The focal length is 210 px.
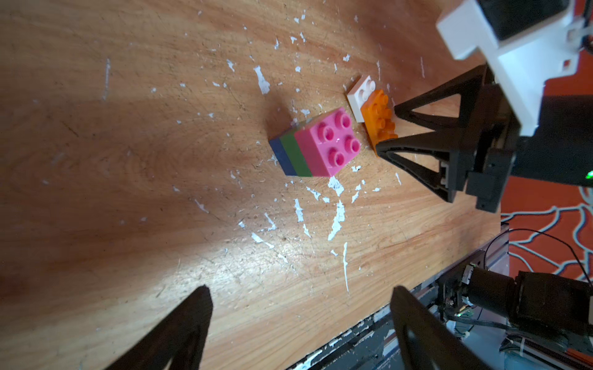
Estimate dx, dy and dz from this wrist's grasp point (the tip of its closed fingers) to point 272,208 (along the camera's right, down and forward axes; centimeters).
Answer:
(-2.3, -2.8, 7.5)

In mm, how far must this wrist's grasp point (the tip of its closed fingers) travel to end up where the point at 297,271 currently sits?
94

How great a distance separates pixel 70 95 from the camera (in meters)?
0.106

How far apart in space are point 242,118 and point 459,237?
16.73 inches

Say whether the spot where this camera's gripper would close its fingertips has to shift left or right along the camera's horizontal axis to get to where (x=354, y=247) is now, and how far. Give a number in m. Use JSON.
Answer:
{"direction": "right", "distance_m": 0.058}

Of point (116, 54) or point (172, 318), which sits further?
point (116, 54)

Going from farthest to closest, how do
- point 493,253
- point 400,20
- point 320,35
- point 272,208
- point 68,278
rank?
point 493,253 → point 400,20 → point 320,35 → point 272,208 → point 68,278

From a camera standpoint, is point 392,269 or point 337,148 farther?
point 392,269

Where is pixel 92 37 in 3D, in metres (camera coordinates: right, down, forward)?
(-0.110, -0.070, 0.110)

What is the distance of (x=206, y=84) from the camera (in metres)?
0.141

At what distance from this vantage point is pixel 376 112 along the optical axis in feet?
0.712

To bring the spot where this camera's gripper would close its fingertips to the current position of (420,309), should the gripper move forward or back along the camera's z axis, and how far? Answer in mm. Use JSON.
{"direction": "back", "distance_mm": 20}

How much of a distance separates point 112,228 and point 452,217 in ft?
1.455

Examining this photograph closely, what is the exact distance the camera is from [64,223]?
106 millimetres

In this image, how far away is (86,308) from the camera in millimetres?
111

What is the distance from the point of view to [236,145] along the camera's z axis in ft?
0.502

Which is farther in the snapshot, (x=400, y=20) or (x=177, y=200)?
(x=400, y=20)

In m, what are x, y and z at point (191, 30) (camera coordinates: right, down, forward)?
(-0.071, -0.091, 0.135)

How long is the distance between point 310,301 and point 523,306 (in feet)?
1.144

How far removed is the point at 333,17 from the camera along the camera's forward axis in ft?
0.661

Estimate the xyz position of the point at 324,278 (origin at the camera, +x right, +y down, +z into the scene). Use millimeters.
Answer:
(24, 91, 203)

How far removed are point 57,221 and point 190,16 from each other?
13.3 centimetres

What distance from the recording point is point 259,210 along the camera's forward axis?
164mm

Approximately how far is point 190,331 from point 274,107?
14.3cm

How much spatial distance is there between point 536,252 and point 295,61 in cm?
74.2

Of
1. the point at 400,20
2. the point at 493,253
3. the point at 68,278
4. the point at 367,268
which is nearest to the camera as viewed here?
the point at 68,278

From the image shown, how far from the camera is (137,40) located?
12.0 cm
